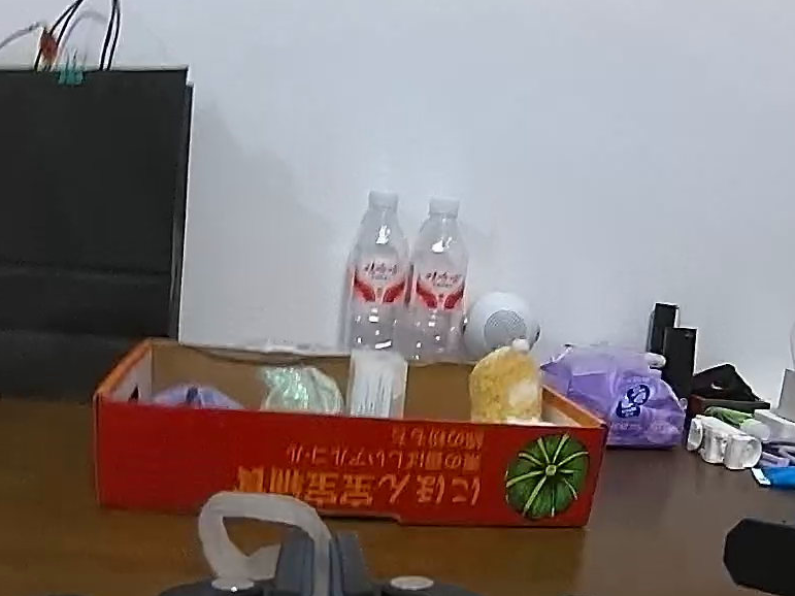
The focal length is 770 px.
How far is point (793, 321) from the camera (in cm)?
91.5
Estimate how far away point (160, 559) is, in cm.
39.7
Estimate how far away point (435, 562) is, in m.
0.43
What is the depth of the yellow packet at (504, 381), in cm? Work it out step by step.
Actual span: about 5.5 cm
Endpoints: (468, 381), (541, 381)
Apparent span = 541 - 468 = 73 px
Depth = focal length * actual span / apparent span = 770 * 5.5 / 73 = 58.0 cm
